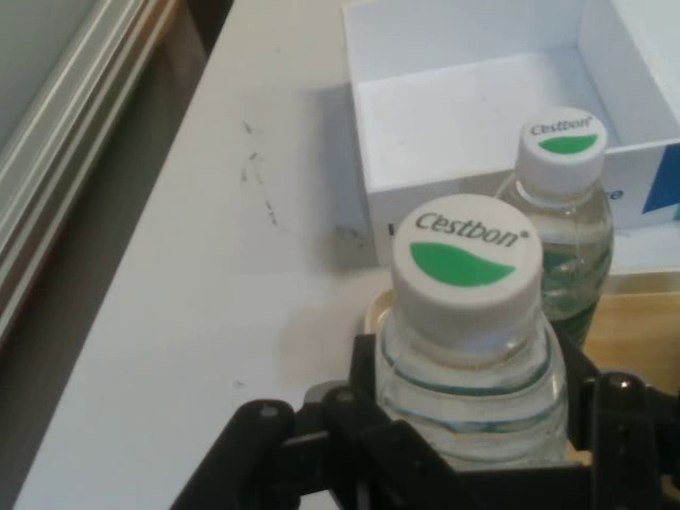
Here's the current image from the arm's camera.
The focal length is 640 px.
> For this image, determine the depth of the held bottle at (x=469, y=351). (Unit: cm) Digits only.
14.3
> Compute the depth of pixel (x=339, y=344) in camera coordinates. (Unit: cm) Digits only.
42.0
> Quick one: depth of pixel (x=389, y=430) (cm)? Digits only.
11.5
> In this picture, how far from the camera is pixel (x=481, y=155) (cm)? Digits only.
49.4
> How far is pixel (x=574, y=219) from me, looking through this camera (cm)? Digits only.
25.7
> Looking at this photo, what's the depth of pixel (x=118, y=63) (cm)? Digits only.
72.2
> I need to know which is nearer the camera, pixel (x=113, y=36) or pixel (x=143, y=171).
pixel (x=113, y=36)
> How far is the held bottle at (x=469, y=351) away from pixel (x=574, y=219) (cm)? Digits only.
13.5
